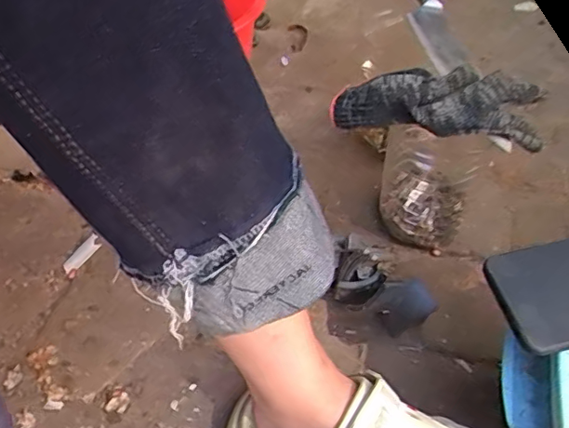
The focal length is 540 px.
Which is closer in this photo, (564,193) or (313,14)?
(564,193)

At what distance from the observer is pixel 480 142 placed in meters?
0.44

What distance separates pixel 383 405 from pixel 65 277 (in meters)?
0.39

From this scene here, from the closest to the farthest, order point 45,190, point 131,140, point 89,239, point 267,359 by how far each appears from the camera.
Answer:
point 131,140 → point 267,359 → point 89,239 → point 45,190

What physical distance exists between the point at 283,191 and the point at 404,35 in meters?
0.32

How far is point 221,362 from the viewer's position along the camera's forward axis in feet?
1.69

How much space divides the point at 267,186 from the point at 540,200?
450 mm

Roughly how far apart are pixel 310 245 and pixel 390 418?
144 mm

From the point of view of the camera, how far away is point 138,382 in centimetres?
51.5

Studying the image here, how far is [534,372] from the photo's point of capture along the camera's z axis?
1.207 ft

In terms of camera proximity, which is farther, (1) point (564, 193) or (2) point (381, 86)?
(1) point (564, 193)

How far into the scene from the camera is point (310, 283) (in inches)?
11.72

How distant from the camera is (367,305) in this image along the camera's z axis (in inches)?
19.57

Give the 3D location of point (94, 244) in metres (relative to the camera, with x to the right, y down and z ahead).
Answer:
(-0.214, 0.034, 0.601)

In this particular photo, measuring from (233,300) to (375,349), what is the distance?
0.889ft

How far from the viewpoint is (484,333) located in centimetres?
50.7

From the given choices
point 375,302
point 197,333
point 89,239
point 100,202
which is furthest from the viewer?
point 89,239

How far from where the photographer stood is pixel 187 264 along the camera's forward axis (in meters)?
0.27

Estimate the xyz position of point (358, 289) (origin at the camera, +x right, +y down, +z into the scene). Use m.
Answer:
(0.070, 0.072, 0.510)

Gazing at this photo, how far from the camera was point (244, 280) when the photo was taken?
27.9 cm

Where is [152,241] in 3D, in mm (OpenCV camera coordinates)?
(-65, 14, 264)

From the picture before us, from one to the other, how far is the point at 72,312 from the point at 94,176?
0.38 metres

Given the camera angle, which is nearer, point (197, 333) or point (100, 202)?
point (100, 202)
